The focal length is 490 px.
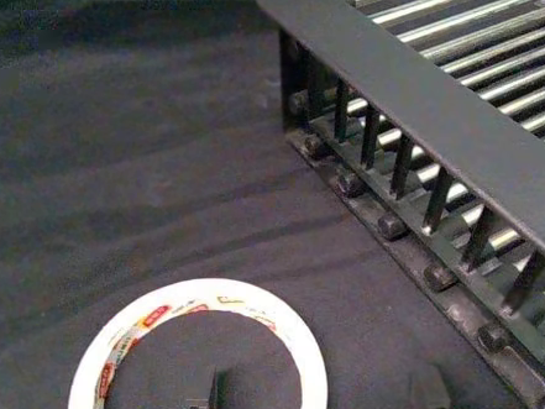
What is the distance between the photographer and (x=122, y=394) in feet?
0.602

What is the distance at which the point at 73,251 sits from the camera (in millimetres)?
233

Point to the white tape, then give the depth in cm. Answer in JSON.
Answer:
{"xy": [197, 388], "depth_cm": 17.8}

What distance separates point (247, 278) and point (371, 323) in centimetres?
5.7

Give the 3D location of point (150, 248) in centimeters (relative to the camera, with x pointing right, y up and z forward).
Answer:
(-5.7, -2.1, 23.1)

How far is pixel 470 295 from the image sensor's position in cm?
19.6

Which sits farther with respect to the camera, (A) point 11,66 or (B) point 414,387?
(A) point 11,66

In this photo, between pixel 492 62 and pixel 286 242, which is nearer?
pixel 286 242

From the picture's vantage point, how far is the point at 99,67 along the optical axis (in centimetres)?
34.4

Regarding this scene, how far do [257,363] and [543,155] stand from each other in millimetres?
125

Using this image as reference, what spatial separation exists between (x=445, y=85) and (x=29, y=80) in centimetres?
28.5

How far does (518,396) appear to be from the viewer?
0.555ft

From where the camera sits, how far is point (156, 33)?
37.2cm

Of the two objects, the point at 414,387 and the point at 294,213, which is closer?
the point at 414,387

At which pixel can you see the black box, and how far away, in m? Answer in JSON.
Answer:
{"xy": [481, 164], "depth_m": 0.131}

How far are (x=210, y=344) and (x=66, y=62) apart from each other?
0.249 metres

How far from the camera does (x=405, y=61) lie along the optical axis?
6.65 inches

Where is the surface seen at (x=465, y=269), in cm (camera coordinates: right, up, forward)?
(7.5, -2.6, 18.5)

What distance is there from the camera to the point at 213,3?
40.1cm
